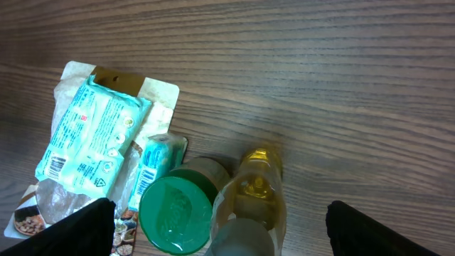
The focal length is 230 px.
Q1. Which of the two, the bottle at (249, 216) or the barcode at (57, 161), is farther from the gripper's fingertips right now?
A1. the barcode

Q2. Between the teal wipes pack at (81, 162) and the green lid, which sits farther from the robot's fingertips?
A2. the teal wipes pack

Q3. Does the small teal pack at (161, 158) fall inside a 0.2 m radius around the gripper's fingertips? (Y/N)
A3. Y

